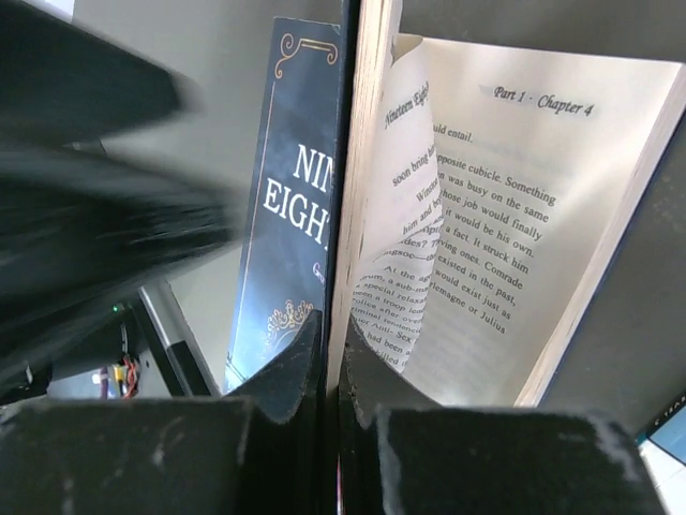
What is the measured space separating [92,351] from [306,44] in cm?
28.5

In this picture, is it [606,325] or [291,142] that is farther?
[291,142]

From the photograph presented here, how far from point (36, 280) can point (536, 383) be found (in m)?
0.136

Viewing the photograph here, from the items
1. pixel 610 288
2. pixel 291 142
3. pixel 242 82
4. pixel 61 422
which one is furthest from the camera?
pixel 242 82

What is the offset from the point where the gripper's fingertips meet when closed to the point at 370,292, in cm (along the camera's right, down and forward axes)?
(1.4, -0.9, 0.6)

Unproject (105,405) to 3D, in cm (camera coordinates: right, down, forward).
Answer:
(-1.9, 1.2, 3.4)

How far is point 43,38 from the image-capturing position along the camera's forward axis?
0.114m

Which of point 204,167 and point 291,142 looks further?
point 204,167

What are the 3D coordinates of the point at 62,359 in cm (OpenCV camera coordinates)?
(-20.3, 7.2, 30.1)

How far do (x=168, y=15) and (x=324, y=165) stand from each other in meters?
0.175

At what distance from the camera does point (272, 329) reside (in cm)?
19.6

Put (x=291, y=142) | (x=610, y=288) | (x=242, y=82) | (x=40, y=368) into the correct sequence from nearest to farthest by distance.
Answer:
(x=610, y=288) < (x=291, y=142) < (x=242, y=82) < (x=40, y=368)

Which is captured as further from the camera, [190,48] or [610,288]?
[190,48]

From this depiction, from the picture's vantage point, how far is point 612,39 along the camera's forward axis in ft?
0.348

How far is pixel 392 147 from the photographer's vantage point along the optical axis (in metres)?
0.123

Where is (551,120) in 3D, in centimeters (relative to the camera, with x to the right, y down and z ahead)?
(5.9, -4.0, 11.9)

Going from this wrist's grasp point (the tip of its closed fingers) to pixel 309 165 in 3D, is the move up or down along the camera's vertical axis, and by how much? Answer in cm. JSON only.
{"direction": "up", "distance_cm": 5.7}

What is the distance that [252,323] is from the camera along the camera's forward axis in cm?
20.8

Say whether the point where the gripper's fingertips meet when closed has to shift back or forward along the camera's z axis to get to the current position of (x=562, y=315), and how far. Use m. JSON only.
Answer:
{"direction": "back", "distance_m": 0.024}

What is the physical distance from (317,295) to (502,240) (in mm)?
73

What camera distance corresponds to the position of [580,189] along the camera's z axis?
11.6 centimetres

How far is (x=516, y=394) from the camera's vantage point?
138 mm

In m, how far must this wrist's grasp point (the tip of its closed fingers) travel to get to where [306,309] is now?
0.029

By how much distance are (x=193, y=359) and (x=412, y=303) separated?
0.201 m

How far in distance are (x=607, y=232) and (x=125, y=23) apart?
0.326 meters

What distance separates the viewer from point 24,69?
116mm

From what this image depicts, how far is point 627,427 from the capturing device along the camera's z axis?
0.117m
